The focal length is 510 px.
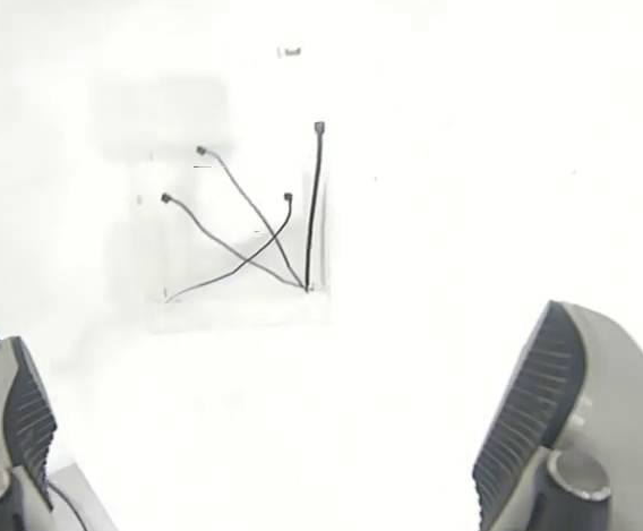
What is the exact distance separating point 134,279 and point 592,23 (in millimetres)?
274

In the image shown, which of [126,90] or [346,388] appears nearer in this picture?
[126,90]

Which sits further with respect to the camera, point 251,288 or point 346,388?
point 346,388

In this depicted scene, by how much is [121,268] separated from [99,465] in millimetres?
129

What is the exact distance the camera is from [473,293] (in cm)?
30.7

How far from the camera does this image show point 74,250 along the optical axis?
26.5cm

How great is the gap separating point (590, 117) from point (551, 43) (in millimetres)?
45

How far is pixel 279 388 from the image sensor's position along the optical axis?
0.30 m

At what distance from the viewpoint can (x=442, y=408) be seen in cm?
32.1

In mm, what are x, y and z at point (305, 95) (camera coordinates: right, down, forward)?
(-10, -86, 267)

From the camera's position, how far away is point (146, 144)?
0.851 ft

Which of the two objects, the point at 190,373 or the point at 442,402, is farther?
the point at 442,402

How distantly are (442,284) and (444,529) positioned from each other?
0.18 m

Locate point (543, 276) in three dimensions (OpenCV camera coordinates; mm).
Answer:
(129, 9, 311)

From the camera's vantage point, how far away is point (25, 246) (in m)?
0.26

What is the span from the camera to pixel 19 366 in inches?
3.91

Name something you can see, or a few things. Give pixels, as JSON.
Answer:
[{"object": "thin black plastic zip ties", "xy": [274, 236]}]

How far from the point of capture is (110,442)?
0.29 m
